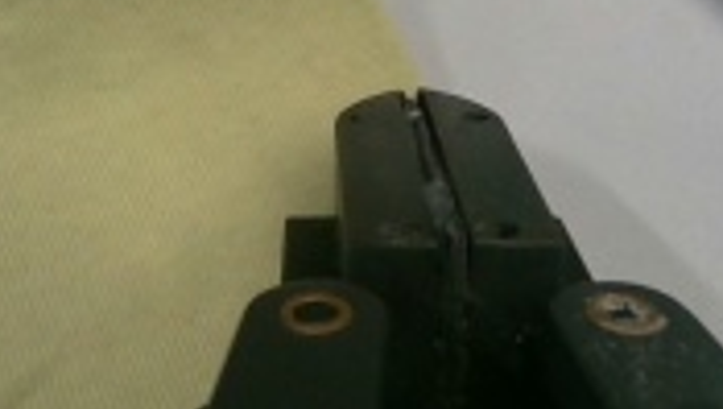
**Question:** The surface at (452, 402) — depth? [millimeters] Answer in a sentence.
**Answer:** The surface at (452, 402) sits 75 mm from the camera.

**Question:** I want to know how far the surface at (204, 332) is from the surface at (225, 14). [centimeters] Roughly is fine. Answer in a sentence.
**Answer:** The real-world distance between the surface at (204, 332) and the surface at (225, 14) is approximately 4 cm.

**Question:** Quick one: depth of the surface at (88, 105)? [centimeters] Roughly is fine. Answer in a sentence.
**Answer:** Seen from the camera, the surface at (88, 105) lies at a depth of 11 cm.

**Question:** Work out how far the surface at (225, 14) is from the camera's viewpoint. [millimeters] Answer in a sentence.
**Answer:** Seen from the camera, the surface at (225, 14) lies at a depth of 112 mm.

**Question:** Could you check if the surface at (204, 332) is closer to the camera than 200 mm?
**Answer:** Yes.

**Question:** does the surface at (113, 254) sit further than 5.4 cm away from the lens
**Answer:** Yes.

